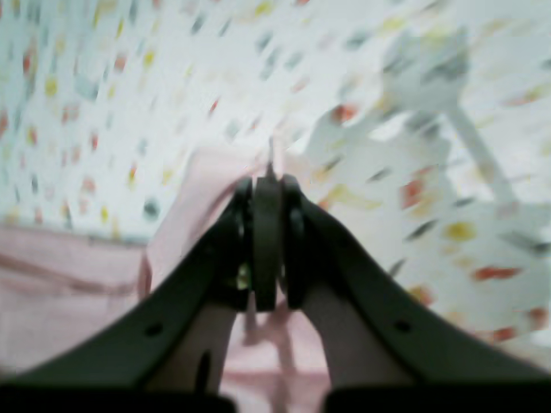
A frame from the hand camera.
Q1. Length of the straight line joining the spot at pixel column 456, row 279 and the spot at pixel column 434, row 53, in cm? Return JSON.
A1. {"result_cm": 12.4}

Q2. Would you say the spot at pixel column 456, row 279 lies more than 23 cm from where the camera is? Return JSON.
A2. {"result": false}

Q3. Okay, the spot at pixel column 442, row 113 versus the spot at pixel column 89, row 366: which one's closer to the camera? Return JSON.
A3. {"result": "spot at pixel column 89, row 366"}

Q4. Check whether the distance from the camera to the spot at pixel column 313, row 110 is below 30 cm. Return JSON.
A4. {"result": true}

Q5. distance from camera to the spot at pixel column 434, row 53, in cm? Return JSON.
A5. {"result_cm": 17.1}

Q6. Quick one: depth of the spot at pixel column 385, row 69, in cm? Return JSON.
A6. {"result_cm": 17.7}

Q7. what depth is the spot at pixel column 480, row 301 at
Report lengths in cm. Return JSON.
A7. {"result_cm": 17.0}

